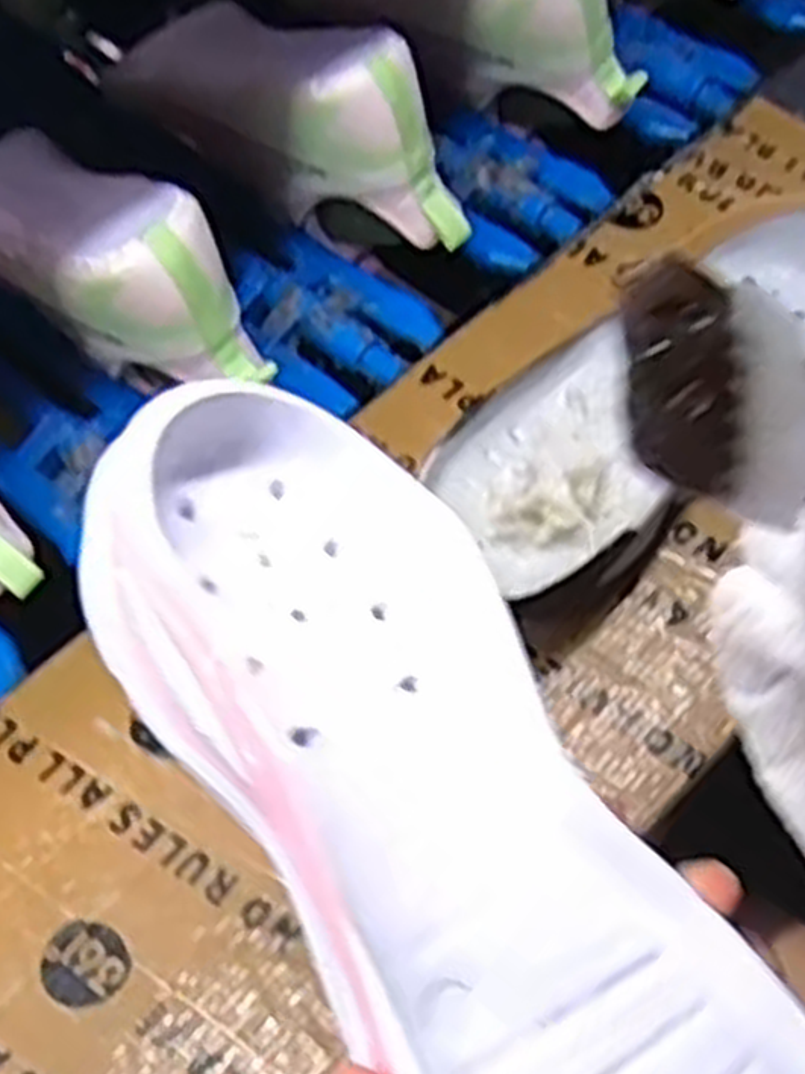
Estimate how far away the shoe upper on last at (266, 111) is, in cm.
63.9
